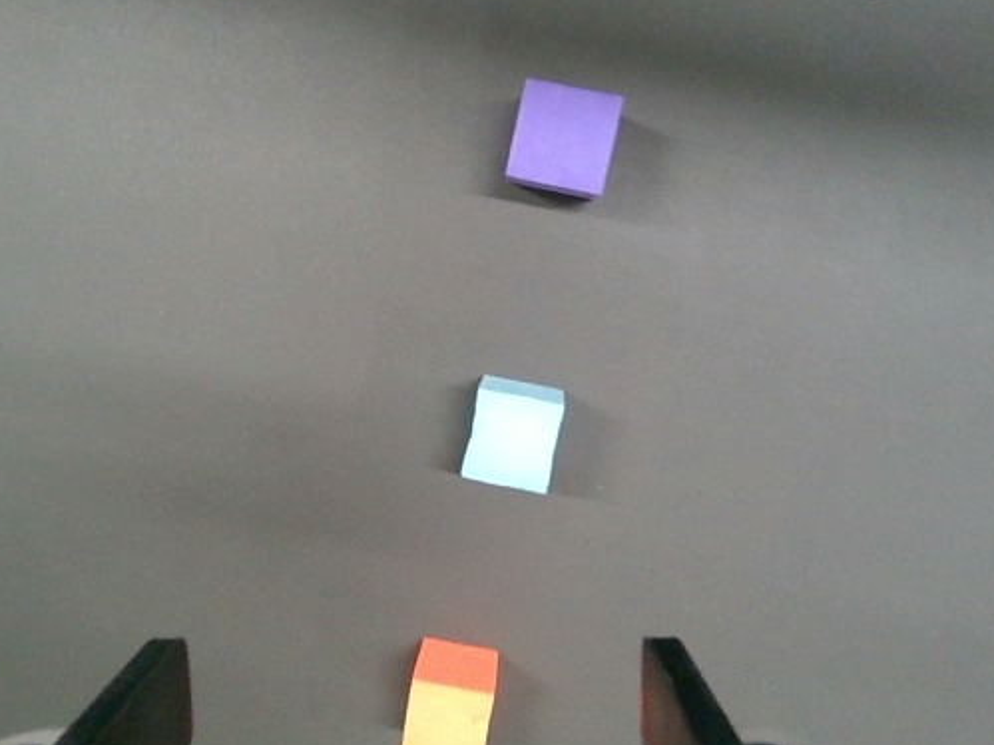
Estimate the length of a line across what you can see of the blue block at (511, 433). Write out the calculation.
Physical size: about 5.6 cm
Endpoints: (472, 426), (554, 442)
Apparent size = sqrt((554 - 472)^2 + (442 - 426)^2) = 84 px
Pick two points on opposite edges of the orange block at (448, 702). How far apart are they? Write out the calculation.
Physical size: about 5.9 cm
Endpoints: (411, 696), (491, 711)
Apparent size = sqrt((491 - 411)^2 + (711 - 696)^2) = 81 px
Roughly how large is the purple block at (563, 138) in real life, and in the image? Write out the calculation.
Physical size: about 6.2 cm
Endpoints: (553, 189), (575, 88)
Apparent size = sqrt((575 - 553)^2 + (189 - 88)^2) = 103 px
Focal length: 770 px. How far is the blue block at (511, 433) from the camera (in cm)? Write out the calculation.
Depth = focal length * physical size / apparent size = 770 * 5.6 / 84 = 51.3 cm
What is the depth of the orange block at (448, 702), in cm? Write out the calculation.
Depth = focal length * physical size / apparent size = 770 * 5.9 / 81 = 56.1 cm
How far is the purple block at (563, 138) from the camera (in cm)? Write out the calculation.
Depth = focal length * physical size / apparent size = 770 * 6.2 / 103 = 46.3 cm
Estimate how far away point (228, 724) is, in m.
0.64
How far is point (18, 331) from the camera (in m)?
0.60
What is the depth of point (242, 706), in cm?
63.8
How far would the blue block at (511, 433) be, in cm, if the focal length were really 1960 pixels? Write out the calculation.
Depth = focal length * physical size / apparent size = 1960 * 5.6 / 84 = 130.7 cm
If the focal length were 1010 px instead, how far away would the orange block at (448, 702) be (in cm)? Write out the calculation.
Depth = focal length * physical size / apparent size = 1010 * 5.9 / 81 = 73.6 cm
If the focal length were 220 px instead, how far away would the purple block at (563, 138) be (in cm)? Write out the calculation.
Depth = focal length * physical size / apparent size = 220 * 6.2 / 103 = 13.2 cm
